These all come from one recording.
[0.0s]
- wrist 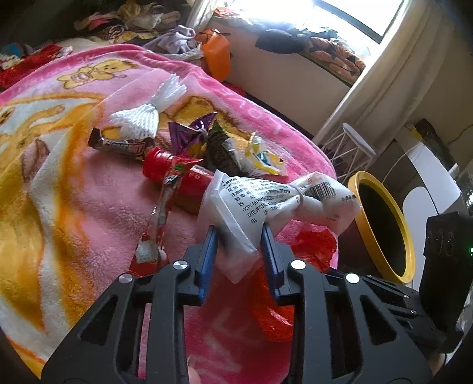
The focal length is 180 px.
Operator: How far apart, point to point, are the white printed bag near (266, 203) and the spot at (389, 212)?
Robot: ~44.6 centimeters
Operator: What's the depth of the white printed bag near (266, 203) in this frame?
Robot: ~11.9 centimeters
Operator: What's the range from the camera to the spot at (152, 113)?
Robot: ~19.8 centimeters
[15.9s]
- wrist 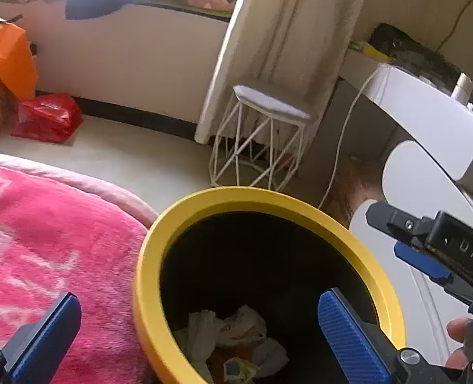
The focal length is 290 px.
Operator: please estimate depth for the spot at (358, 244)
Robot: ~32.5 centimeters
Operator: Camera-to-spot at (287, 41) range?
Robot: ~112.1 centimeters
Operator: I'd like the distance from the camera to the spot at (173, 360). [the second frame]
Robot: ~15.3 centimeters
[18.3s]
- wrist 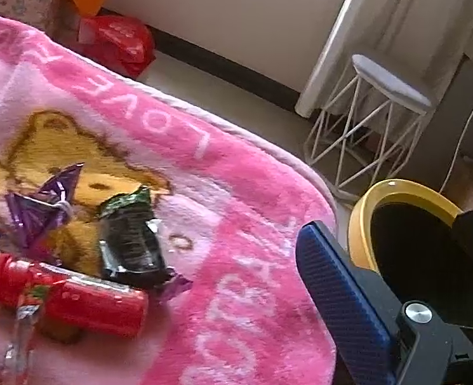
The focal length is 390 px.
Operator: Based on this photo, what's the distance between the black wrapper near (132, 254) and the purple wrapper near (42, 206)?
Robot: ~6.8 centimeters
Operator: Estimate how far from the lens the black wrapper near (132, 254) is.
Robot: ~24.9 centimeters
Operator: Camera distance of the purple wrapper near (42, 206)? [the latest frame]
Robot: ~23.6 centimeters
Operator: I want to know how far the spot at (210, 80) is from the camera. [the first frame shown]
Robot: ~34.1 centimeters
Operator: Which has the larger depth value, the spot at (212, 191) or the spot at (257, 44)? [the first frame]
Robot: the spot at (257, 44)
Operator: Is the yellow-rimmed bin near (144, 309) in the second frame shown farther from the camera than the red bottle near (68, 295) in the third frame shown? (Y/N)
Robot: N
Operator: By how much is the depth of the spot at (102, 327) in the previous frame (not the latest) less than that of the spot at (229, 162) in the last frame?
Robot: 21.2 centimeters
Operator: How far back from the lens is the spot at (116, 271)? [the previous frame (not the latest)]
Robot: ~23.0 centimeters
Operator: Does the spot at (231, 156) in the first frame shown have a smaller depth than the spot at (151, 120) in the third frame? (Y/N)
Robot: Y
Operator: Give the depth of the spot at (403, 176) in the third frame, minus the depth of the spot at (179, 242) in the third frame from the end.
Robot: 146.1 centimeters
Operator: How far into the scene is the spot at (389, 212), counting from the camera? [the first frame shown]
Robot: ~34.8 centimeters
